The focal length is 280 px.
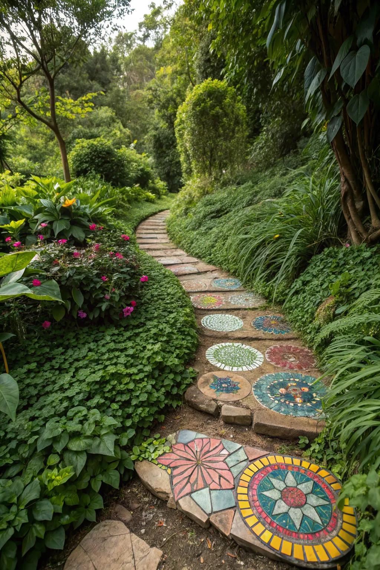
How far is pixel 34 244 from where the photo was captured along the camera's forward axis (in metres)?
2.78

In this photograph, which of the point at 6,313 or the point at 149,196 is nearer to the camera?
the point at 6,313

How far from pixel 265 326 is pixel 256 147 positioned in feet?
16.3

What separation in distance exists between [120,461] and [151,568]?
0.44 m

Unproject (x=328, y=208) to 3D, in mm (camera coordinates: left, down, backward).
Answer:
(-1391, -771, -2863)

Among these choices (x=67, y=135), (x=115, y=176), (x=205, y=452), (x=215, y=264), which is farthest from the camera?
(x=67, y=135)

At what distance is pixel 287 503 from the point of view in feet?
4.00

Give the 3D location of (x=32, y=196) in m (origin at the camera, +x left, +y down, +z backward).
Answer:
(1.87, -1.05, -3.38)

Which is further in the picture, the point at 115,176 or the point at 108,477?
the point at 115,176

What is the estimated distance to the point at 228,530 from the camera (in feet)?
3.79

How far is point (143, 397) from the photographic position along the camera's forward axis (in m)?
1.67

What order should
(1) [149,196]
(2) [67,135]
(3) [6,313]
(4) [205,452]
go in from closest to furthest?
1. (4) [205,452]
2. (3) [6,313]
3. (1) [149,196]
4. (2) [67,135]

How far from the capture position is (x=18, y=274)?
1.55 meters

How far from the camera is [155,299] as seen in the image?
2777 mm

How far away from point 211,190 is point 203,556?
266 inches

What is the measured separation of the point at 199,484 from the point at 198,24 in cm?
464

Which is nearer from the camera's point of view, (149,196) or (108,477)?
(108,477)

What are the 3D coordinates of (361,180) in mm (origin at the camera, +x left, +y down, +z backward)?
(-1428, -869, -2367)

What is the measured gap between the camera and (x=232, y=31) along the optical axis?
10.0 ft

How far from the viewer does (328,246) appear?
279cm

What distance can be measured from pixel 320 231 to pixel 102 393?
7.97ft

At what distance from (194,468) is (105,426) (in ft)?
1.61

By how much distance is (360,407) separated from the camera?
3.97ft
